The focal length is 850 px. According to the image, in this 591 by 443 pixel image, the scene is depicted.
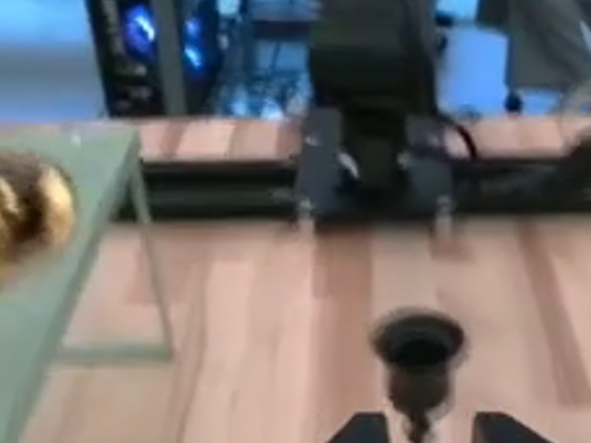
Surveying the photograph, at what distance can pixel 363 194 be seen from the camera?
0.671 m

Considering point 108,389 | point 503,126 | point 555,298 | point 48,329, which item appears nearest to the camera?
point 48,329

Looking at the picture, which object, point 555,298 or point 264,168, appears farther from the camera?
point 264,168

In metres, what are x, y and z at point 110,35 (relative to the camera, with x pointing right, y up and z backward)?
(-0.542, 0.545, -2.620)

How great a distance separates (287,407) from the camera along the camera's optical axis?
0.504m

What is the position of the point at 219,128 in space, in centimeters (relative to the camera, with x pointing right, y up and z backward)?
(-7.0, 8.6, -82.7)

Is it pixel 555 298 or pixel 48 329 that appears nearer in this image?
pixel 48 329

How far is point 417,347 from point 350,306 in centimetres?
29.8

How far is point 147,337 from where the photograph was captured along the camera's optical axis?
1.872 feet

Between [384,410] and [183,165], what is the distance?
1.062 ft

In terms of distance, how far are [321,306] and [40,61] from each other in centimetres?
286.8

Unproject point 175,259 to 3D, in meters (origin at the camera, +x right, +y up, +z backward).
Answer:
(-0.090, -0.030, -0.651)

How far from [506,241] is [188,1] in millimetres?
2153

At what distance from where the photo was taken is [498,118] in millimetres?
818

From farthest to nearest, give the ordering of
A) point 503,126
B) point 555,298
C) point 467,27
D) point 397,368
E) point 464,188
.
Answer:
point 467,27 > point 503,126 > point 464,188 > point 555,298 > point 397,368

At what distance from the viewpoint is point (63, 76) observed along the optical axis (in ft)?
10.120

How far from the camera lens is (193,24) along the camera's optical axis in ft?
8.534

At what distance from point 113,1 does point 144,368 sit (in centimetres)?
219.0

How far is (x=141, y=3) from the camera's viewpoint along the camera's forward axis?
2552mm

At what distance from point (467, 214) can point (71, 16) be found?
324.9cm

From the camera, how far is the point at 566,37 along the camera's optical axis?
83.78 inches

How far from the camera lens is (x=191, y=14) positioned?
2.622 m

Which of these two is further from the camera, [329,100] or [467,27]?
[467,27]
